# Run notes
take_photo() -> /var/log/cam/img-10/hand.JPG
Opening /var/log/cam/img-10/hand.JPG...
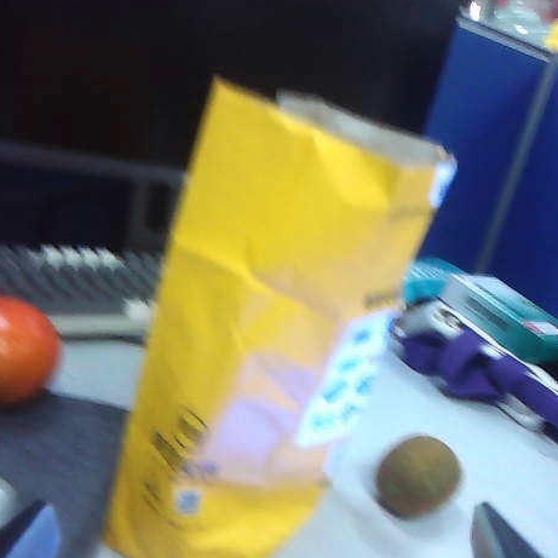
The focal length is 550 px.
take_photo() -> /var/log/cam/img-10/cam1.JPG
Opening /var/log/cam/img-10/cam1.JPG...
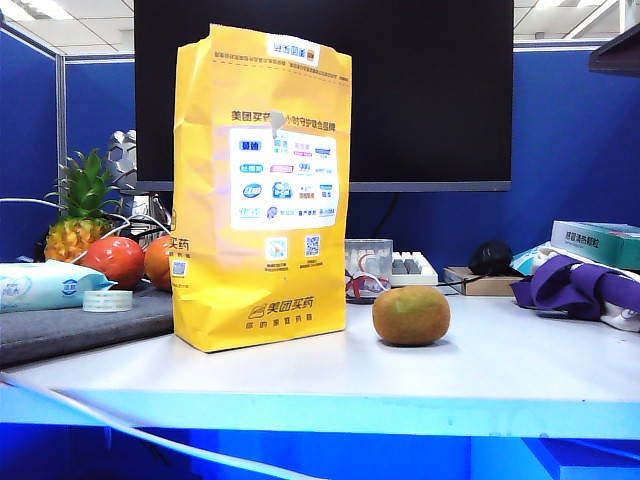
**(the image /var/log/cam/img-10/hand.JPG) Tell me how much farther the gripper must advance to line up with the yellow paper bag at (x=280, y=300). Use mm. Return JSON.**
{"estimate_mm": 156}

